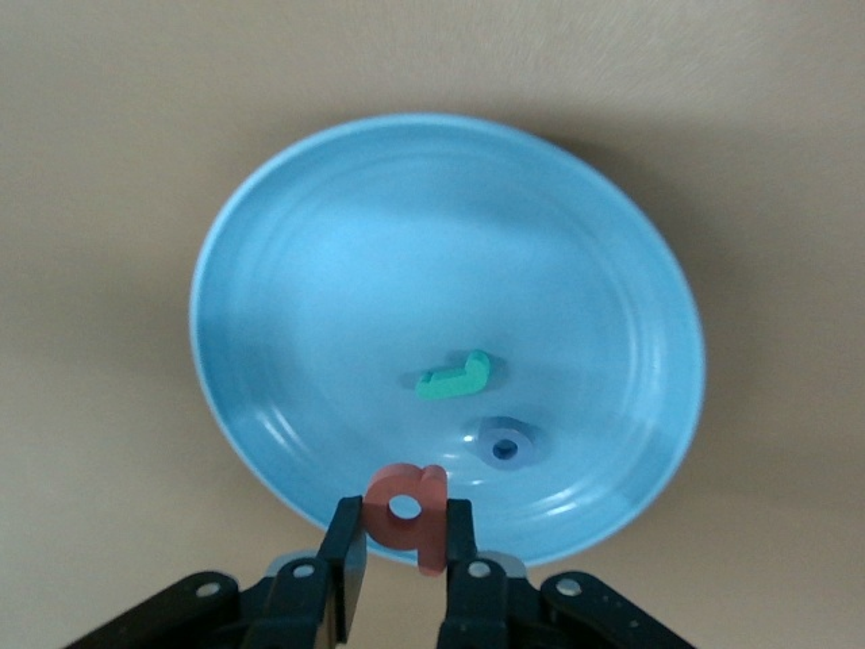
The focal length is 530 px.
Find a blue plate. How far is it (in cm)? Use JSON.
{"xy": [406, 242], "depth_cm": 19.9}
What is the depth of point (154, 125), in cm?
20.2
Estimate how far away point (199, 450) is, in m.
0.28
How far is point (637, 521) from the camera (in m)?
0.24
